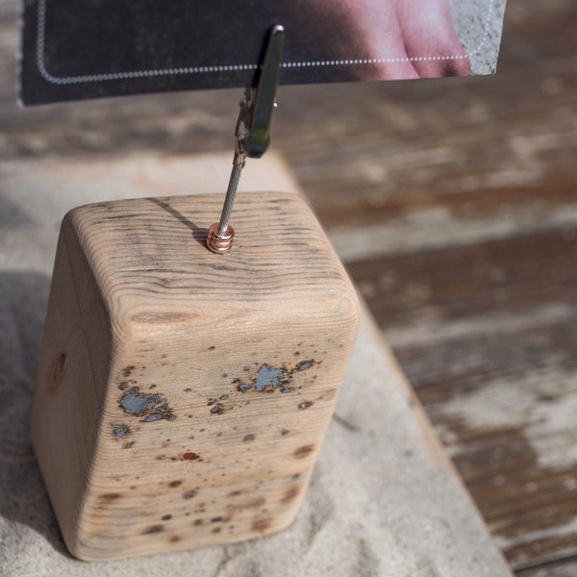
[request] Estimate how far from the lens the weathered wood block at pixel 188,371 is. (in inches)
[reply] Roughly 16.5 in.
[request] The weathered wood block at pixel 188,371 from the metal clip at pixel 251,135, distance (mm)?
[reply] Roughly 70 mm.
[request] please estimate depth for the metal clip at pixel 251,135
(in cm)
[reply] Roughly 41.0 cm.
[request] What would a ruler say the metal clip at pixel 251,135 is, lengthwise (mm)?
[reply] Roughly 66 mm.
